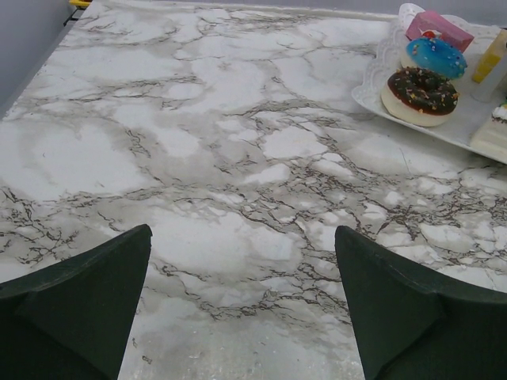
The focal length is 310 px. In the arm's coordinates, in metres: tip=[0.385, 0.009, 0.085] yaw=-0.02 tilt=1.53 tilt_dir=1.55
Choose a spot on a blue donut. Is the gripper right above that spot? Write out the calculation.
Blue donut: pixel (436, 55)
Going straight down, the gripper lands at: (238, 287)
Error right in the image ~ 0.193 m
Error up in the image ~ 0.230 m
Image right, in the arm's axes = (cos(yaw), sin(yaw)) = (cos(-0.02), sin(-0.02)) = (1.000, -0.020)
Image up, in the arm's axes = (-sin(yaw), cos(yaw)) = (0.020, 1.000)
Move = error right * image right + error up * image up = 0.193 * (1.000, -0.020) + 0.230 * (0.020, 1.000) = (0.198, 0.226) m
Target = tip + move = (0.385, 0.009) + (0.198, 0.226) = (0.583, 0.235) m
Distance to move = sqrt(0.198**2 + 0.226**2) = 0.300 m
Lined up (within 0.02 m)? 0.300 >= 0.02, so no
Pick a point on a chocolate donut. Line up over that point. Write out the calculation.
Chocolate donut: pixel (419, 94)
Going straight down, the gripper lands at: (238, 287)
Error right in the image ~ 0.156 m
Error up in the image ~ 0.165 m
Image right, in the arm's axes = (cos(yaw), sin(yaw)) = (cos(-0.02), sin(-0.02)) = (1.000, -0.020)
Image up, in the arm's axes = (-sin(yaw), cos(yaw)) = (0.020, 1.000)
Move = error right * image right + error up * image up = 0.156 * (1.000, -0.020) + 0.165 * (0.020, 1.000) = (0.159, 0.162) m
Target = tip + move = (0.385, 0.009) + (0.159, 0.162) = (0.544, 0.171) m
Distance to move = sqrt(0.159**2 + 0.162**2) = 0.227 m
Lined up before the move (within 0.02 m)? 0.227 >= 0.02, so no
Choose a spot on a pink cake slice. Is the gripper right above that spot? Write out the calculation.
Pink cake slice: pixel (437, 29)
Going straight down, the gripper lands at: (238, 287)
Error right in the image ~ 0.220 m
Error up in the image ~ 0.295 m
Image right, in the arm's axes = (cos(yaw), sin(yaw)) = (cos(-0.02), sin(-0.02)) = (1.000, -0.020)
Image up, in the arm's axes = (-sin(yaw), cos(yaw)) = (0.020, 1.000)
Move = error right * image right + error up * image up = 0.220 * (1.000, -0.020) + 0.295 * (0.020, 1.000) = (0.226, 0.291) m
Target = tip + move = (0.385, 0.009) + (0.226, 0.291) = (0.611, 0.300) m
Distance to move = sqrt(0.226**2 + 0.291**2) = 0.368 m
Lined up (within 0.02 m)? 0.368 >= 0.02, so no
